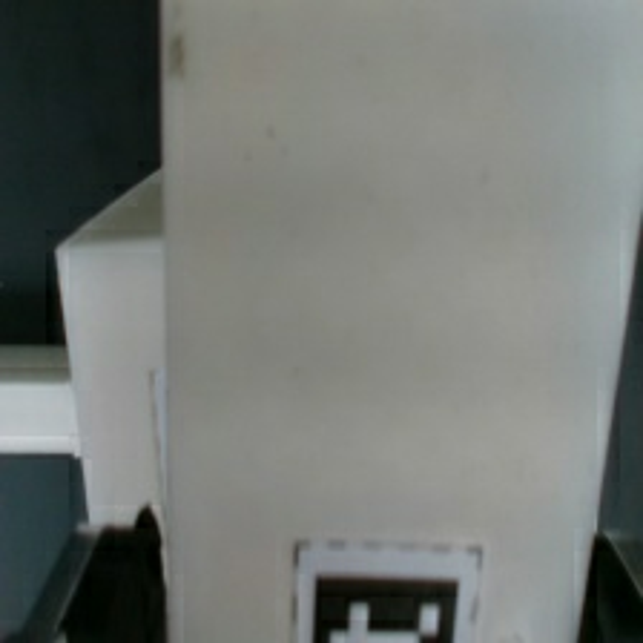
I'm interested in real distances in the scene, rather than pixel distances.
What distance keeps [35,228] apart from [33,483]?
81 mm

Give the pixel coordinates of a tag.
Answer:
(388, 604)

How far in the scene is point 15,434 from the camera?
0.678 feet

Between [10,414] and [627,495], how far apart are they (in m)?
0.319

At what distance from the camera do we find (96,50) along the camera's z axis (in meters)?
0.215

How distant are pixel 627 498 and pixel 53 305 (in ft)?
1.044

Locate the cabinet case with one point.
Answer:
[101,345]

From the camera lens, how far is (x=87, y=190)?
22.6 cm

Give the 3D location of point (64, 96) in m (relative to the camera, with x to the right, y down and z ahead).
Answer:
(-0.125, -0.060, 0.218)

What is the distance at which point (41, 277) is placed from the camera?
0.233 m

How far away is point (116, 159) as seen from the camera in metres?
0.224

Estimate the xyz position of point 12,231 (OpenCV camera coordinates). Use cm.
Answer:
(-15.7, -2.4, 22.8)

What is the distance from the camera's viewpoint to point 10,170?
0.224 meters

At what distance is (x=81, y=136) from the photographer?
0.222 meters

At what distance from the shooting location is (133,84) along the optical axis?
0.218 meters

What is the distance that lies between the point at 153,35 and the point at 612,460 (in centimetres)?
27.2

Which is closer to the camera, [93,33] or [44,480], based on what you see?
[93,33]
